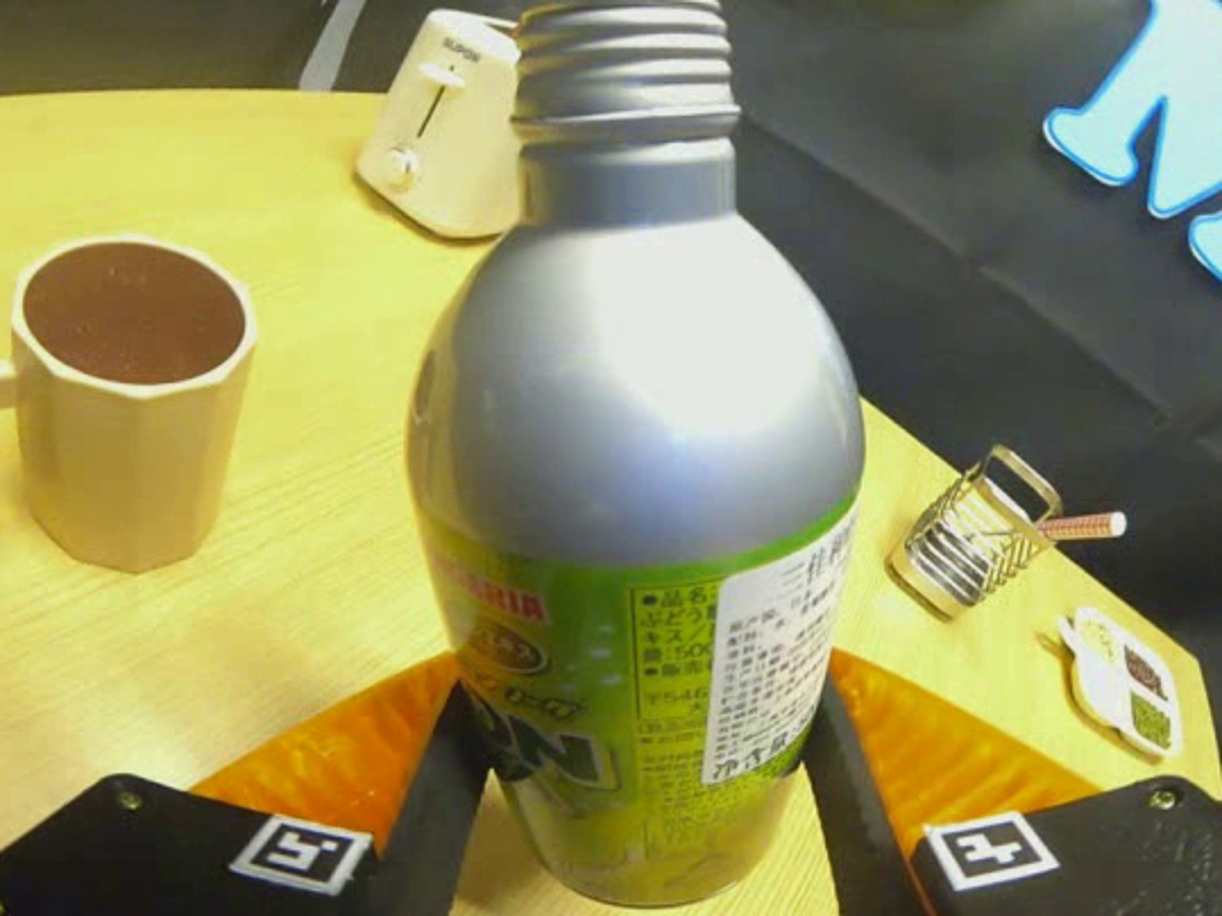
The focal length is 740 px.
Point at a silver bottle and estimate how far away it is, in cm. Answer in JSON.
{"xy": [635, 427], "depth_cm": 7.6}
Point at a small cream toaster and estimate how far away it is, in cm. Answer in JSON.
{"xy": [447, 121], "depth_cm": 50.4}
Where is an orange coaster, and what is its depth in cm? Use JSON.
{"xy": [329, 760], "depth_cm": 9.4}
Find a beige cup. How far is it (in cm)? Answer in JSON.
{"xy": [134, 404], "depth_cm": 18.5}
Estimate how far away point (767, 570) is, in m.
0.083
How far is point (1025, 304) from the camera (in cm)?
68.1
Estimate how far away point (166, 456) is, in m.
0.208
